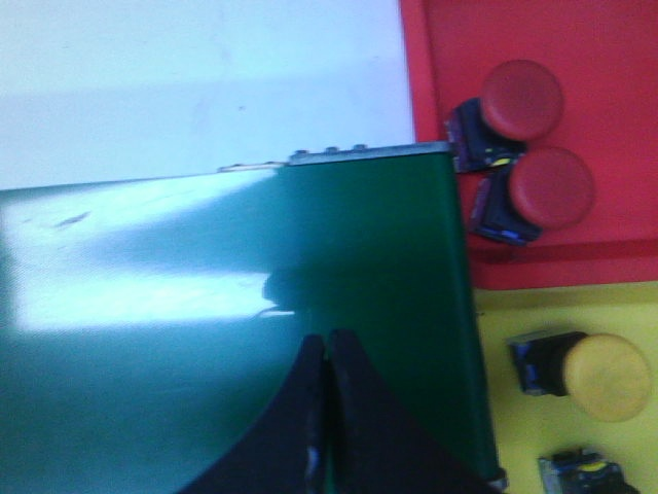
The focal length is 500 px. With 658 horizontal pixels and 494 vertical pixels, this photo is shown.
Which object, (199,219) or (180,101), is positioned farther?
(180,101)

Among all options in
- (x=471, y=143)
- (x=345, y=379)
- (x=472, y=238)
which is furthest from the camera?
(x=472, y=238)

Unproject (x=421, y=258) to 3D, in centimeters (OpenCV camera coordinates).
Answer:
(4.4, 1.1, 23.1)

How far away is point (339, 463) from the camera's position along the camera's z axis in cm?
9.4

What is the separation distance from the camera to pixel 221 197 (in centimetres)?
23.1

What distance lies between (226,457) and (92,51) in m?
0.309

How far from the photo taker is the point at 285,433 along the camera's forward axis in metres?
0.074

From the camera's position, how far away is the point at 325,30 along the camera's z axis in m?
0.317

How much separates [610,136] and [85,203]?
0.298 meters

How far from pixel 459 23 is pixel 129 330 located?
261 mm

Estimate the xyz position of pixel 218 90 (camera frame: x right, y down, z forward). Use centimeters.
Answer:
(-6.6, -8.8, 31.0)

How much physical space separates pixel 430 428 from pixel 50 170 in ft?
0.836

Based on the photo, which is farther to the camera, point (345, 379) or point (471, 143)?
point (471, 143)

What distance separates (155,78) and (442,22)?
18.1 cm

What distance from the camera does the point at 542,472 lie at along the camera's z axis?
288mm

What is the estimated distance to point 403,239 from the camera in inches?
9.14

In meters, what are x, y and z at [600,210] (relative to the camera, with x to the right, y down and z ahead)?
(0.165, -0.015, 0.307)

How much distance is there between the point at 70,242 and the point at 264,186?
3.51 inches

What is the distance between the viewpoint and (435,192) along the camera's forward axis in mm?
235

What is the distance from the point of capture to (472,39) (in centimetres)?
31.8

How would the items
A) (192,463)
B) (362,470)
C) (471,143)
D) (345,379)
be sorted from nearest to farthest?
1. (362,470)
2. (345,379)
3. (192,463)
4. (471,143)

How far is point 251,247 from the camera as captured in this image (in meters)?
0.229

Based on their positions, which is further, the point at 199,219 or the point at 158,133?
the point at 158,133
